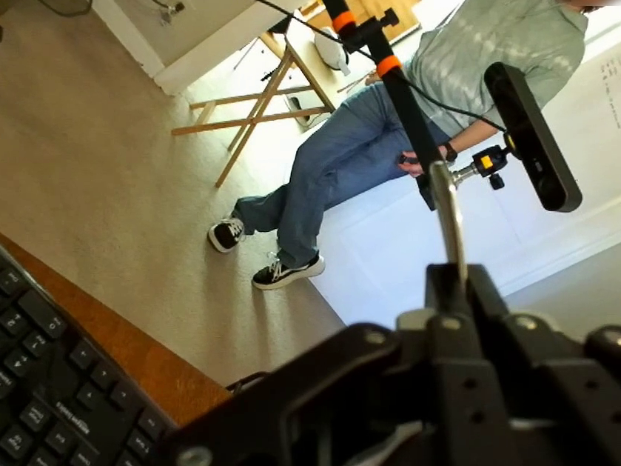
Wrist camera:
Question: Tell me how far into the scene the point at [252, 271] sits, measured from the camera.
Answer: Around 228.4 cm

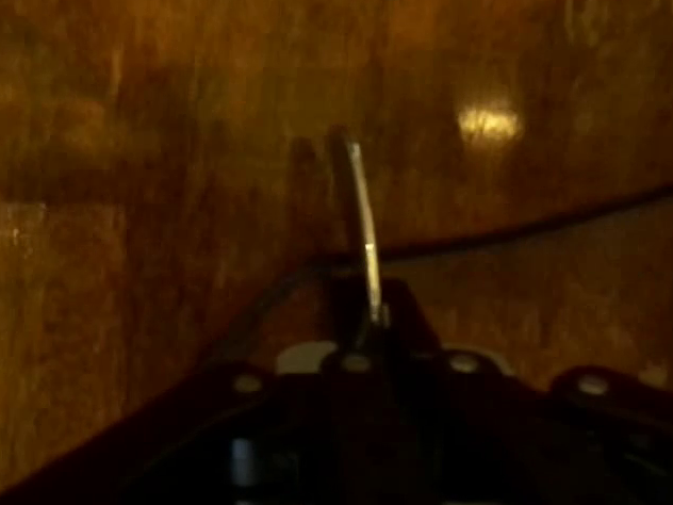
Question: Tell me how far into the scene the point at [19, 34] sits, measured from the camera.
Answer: Around 16.9 cm

